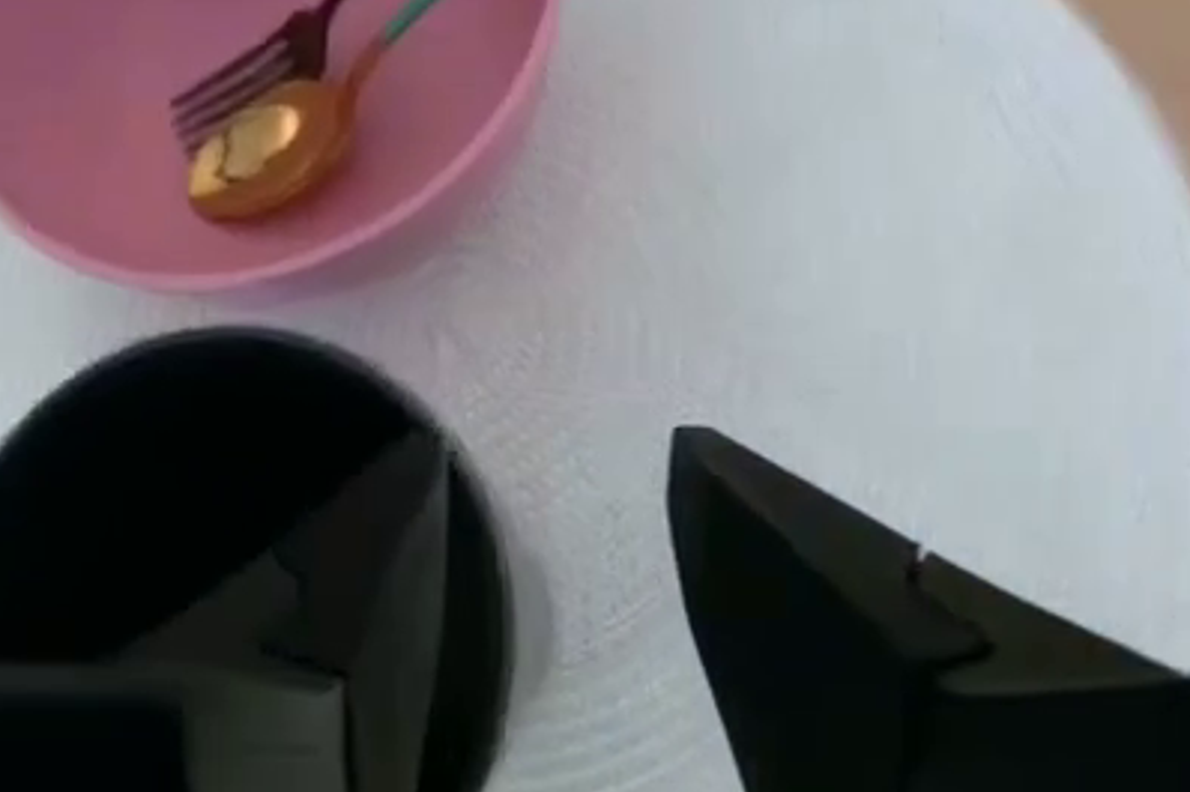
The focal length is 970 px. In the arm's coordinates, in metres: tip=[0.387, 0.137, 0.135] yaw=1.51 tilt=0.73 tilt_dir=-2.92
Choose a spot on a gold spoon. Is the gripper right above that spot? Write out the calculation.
Gold spoon: pixel (285, 112)
Where the gripper would land: (638, 555)
Gap right in the image ≈ -0.085 m
Gap up in the image ≈ 0.115 m
Image right, in the arm's axes = (cos(yaw), sin(yaw)) = (cos(1.51), sin(1.51)) = (0.061, 0.998)
Image up, in the arm's axes = (-sin(yaw), cos(yaw)) = (-0.998, 0.061)
Move = gap right × image right + gap up × image up = -0.085 × (0.061, 0.998) + 0.115 × (-0.998, 0.061) = (-0.120, -0.078) m
New position = tip + move = (0.387, 0.137) + (-0.120, -0.078) = (0.267, 0.059) m
Length of the move = √((-0.120)² + (-0.078)²) = 0.143 m
Lined up (within 0.02 m)? 0.143 ≥ 0.02, so no
